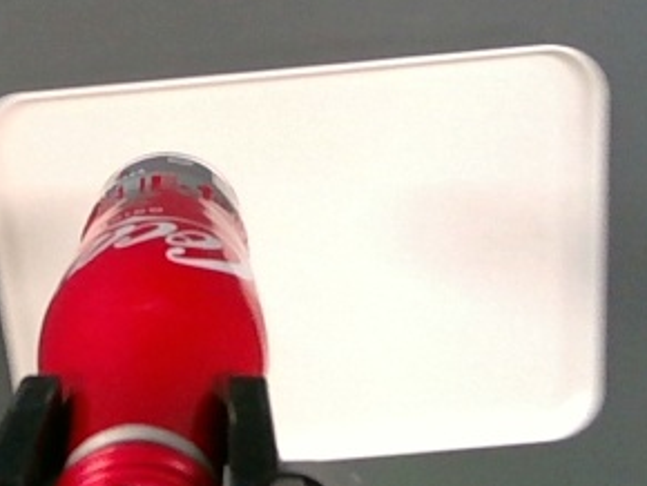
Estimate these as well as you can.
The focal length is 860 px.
1. The bottle located at (148, 317) or the tray located at (442, 259), farther from camera?
The tray
2. The spot at pixel (581, 18) from the bottle located at (148, 317), distance? Answer in cm.
~43.3cm
3. what's the gap in depth from the spot at pixel (139, 212) to the spot at pixel (523, 455)
Answer in cm.
~41.9cm
4. the depth at the spot at pixel (480, 166)? Answer in cm.
~54.7cm
5. Distance from the tray located at (442, 259) to the spot at pixel (523, 455)? Answer in cm.
~15.7cm
6. Distance of the spot at pixel (514, 137) relative to the spot at pixel (621, 112)? Answer in cm.
~6.7cm
